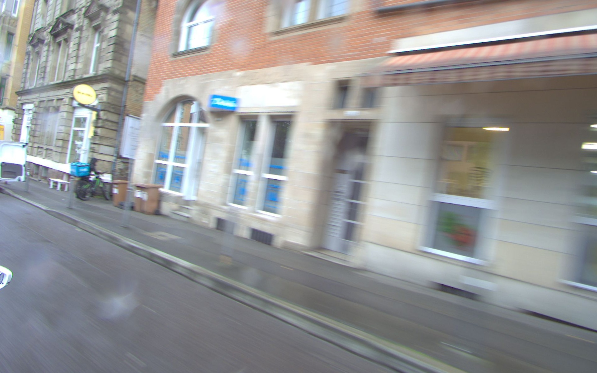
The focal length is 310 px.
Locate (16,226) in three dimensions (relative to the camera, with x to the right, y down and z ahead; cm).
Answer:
(-638, 68, 691)

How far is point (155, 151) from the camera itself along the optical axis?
10.9m

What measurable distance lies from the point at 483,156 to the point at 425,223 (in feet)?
13.5

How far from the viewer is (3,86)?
24338 mm

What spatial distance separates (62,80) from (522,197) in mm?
20996

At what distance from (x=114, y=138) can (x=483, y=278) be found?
1435 centimetres

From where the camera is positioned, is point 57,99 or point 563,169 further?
point 57,99

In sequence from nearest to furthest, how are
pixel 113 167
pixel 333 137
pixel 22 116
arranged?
pixel 333 137, pixel 113 167, pixel 22 116

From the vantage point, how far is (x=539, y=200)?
433cm

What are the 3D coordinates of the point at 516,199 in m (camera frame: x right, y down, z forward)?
(3.16, 0.07, 4.48)

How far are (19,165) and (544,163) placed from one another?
16207 mm

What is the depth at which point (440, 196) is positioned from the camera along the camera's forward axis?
5.30 m

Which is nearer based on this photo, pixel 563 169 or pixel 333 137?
pixel 563 169

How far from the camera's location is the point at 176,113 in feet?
36.0

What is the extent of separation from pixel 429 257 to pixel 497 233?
1.05 m

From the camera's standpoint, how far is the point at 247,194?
8.13m

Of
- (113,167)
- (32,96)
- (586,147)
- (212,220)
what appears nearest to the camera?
(586,147)

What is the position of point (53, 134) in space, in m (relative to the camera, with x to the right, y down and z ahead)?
(-13.78, -3.23, 17.18)

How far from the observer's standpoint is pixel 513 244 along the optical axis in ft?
14.6

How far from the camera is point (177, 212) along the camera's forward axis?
9521 mm

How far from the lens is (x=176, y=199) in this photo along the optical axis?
949cm

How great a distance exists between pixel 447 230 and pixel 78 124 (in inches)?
710

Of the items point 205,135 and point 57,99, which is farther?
point 57,99
